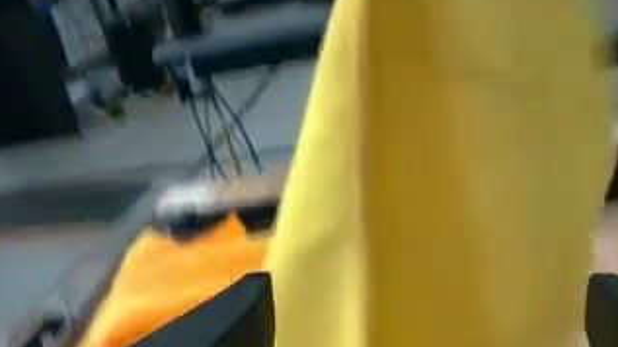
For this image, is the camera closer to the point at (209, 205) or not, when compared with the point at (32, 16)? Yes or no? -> Yes
